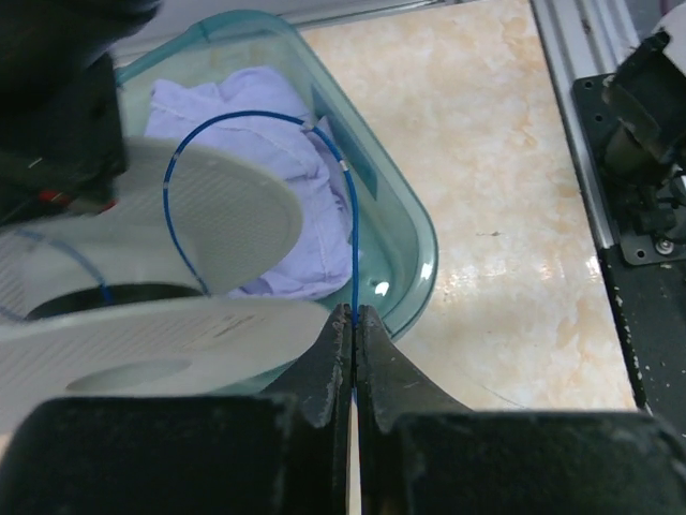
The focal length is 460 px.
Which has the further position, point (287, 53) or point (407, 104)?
point (407, 104)

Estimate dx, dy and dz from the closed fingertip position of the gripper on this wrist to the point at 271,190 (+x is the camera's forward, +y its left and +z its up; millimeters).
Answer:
(70, 38, 51)

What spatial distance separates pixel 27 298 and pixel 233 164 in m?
0.107

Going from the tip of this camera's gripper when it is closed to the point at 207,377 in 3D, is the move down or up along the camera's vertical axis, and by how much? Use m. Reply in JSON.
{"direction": "down", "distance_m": 0.041}

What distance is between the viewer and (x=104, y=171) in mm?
133

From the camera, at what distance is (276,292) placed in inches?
14.70

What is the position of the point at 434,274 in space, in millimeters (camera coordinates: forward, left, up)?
(349, -69, -13)

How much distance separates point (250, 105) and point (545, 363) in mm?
343

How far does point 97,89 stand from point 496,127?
1.350 ft

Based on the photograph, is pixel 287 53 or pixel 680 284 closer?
pixel 680 284

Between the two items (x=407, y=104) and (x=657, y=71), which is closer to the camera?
(x=657, y=71)

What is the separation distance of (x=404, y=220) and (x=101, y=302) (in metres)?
0.241

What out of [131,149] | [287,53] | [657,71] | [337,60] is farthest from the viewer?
[337,60]

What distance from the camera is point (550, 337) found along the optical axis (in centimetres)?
39.8

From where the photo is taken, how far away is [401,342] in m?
0.417

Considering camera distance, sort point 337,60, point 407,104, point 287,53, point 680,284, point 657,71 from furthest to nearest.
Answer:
1. point 337,60
2. point 407,104
3. point 287,53
4. point 680,284
5. point 657,71

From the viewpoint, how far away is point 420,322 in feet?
1.380

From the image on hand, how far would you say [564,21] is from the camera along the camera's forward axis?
495 mm

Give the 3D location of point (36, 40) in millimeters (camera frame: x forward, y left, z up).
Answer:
(96, 63, 45)

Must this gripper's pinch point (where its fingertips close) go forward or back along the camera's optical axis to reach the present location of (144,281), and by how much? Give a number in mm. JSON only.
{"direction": "forward", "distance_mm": 51}

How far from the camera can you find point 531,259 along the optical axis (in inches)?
16.64

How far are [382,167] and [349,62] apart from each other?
20.5cm

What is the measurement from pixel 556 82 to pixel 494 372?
30.8 centimetres

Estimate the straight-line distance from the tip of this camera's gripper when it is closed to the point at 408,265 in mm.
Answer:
243

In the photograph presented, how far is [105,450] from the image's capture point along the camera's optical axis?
3.2 cm

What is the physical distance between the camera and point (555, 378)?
38.8 centimetres

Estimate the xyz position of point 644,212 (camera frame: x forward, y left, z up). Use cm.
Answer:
(39.9, -26.7, 3.9)
